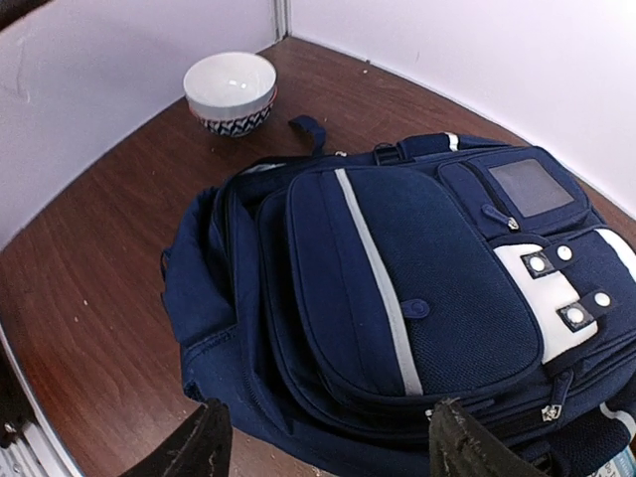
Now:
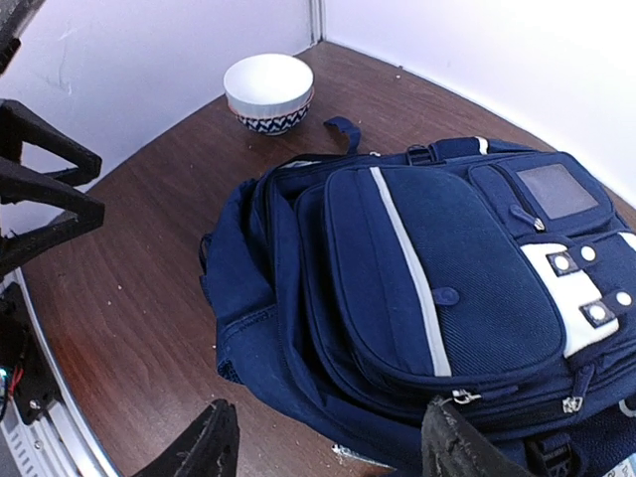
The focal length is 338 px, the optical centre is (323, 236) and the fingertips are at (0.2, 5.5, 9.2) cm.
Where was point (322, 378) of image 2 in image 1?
[288, 402]
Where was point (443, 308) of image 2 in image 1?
[413, 322]
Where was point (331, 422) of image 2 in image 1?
[300, 446]
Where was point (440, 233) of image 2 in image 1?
[409, 238]
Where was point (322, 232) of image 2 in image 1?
[285, 242]
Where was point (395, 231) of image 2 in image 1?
[361, 239]
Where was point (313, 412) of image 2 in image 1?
[281, 436]
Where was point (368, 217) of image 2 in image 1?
[332, 225]
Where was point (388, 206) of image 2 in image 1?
[353, 211]
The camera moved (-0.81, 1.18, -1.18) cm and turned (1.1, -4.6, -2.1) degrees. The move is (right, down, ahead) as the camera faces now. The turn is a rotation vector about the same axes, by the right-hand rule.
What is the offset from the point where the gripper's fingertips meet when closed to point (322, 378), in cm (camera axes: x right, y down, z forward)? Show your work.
Match in image 1: (288, 402)
Lens distortion: too large to triangulate
Depth ≈ 16.7 cm
Right of the camera ≈ 0.0 cm
Down from the camera ≈ 7.5 cm
From the fingertips = (right, down, depth) - fingertips = (0.0, 7.5, 16.7) - (0.2, 5.5, 9.2) = (-0.2, 2.0, 7.5) cm
Between the fingers? no
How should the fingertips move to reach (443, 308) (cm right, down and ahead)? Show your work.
Match in image 1: (413, 322)
Lens distortion: small
Corrected for the turn = (413, 322) rotated by (-1.1, 4.6, 2.1) degrees = (440, 335)
Parallax in y = 335 - 308 = 27 px
Pixels from centre = 335 - 236 = 99 px
Depth = (focal length · move down - pixels from centre · move ahead) / parallax = (338 · 1.18 - 99 · (-1.18)) / 27 = (398.84 - (-116.82)) / 27 = 515.66 / 27 = 19.1 cm
Right of the camera ≈ 7.2 cm
Down from the camera ≈ 4.3 cm
From the fingertips = (right, down, depth) - fingertips = (7.2, 4.3, 19.1) - (0.2, 5.5, 9.2) = (7.0, -1.2, 9.9) cm
Between the fingers? no
